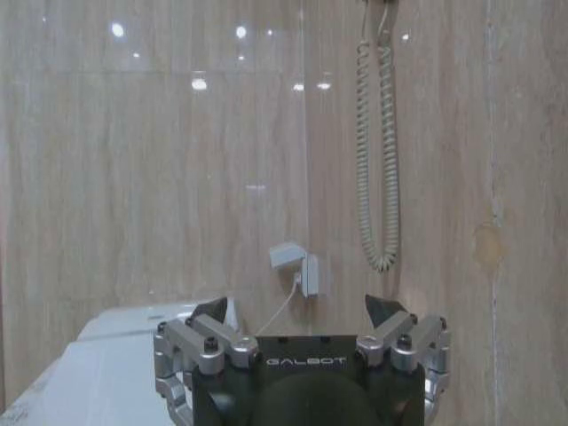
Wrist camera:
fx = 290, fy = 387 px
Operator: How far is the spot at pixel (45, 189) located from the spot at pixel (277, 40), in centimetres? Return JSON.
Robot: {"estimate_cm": 90.8}
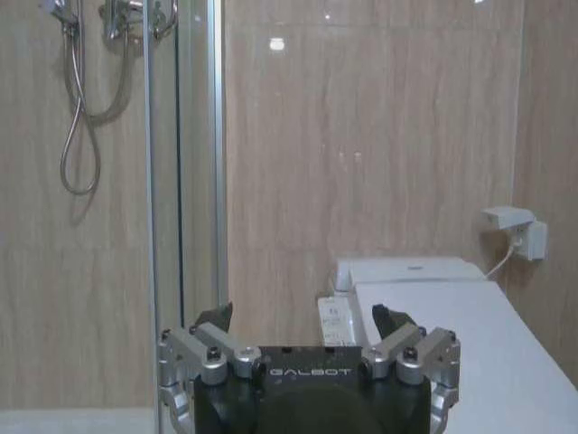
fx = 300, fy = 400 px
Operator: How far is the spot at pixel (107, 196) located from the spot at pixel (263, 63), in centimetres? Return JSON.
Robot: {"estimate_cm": 64.7}
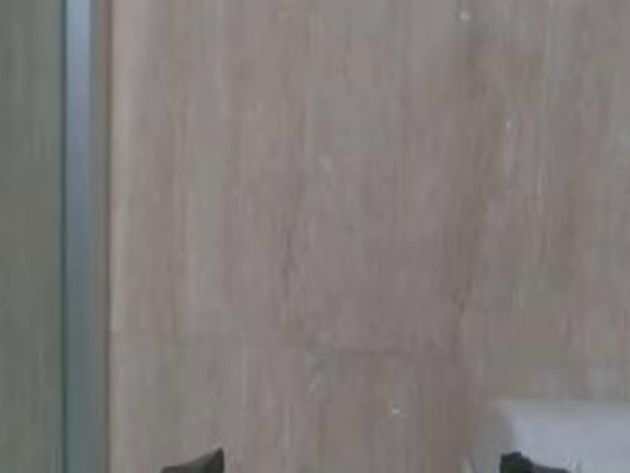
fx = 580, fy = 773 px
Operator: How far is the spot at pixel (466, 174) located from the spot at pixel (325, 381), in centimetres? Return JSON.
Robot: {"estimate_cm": 20.9}
